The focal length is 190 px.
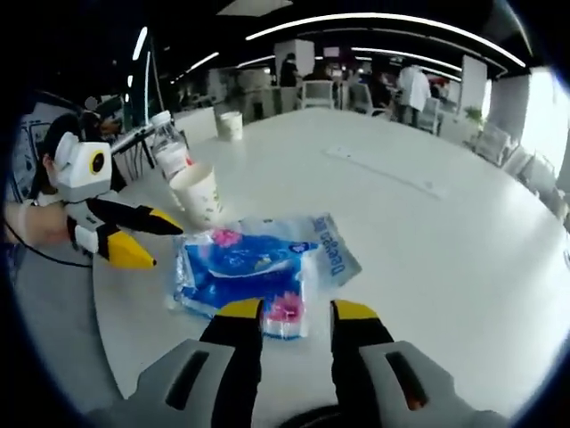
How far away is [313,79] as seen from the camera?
2.184 meters

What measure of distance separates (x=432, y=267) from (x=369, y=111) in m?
2.502

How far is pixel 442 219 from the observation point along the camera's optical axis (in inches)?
9.74

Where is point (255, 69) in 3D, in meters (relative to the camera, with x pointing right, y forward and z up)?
(-0.961, 3.625, 3.719)

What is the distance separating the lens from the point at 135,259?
10.9 cm

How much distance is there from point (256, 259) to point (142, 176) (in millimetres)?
569

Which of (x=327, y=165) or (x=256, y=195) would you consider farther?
(x=327, y=165)

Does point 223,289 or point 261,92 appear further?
point 261,92

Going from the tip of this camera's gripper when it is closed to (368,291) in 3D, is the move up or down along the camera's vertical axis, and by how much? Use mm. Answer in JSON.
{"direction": "down", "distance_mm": 23}

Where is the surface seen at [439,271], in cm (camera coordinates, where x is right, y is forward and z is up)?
(18.7, 18.1, -6.9)

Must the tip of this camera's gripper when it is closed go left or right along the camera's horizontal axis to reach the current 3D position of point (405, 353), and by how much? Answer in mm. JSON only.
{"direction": "right", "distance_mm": 31}

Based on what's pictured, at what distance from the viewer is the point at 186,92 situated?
315.8 centimetres

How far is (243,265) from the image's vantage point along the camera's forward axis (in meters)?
0.179

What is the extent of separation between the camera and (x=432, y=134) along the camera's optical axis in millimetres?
1944

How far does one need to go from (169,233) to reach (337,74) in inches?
140.21

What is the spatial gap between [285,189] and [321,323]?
231mm

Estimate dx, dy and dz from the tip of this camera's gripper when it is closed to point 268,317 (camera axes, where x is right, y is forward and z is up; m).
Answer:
(-0.033, 0.021, -0.033)

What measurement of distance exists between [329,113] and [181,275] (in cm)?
92.4

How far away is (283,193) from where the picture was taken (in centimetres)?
32.1

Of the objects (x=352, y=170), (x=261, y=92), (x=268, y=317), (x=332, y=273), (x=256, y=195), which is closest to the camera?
(x=268, y=317)

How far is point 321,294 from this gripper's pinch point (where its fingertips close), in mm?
64

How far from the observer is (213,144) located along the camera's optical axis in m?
0.572

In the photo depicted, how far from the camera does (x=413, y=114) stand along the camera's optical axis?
1820 millimetres

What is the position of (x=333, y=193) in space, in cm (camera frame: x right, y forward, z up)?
(6.8, 31.1, 3.9)

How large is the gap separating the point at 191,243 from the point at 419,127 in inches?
113.57

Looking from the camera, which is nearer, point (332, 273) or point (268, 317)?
point (268, 317)

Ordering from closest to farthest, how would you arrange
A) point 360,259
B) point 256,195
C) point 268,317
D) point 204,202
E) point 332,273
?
point 268,317 → point 332,273 → point 360,259 → point 204,202 → point 256,195
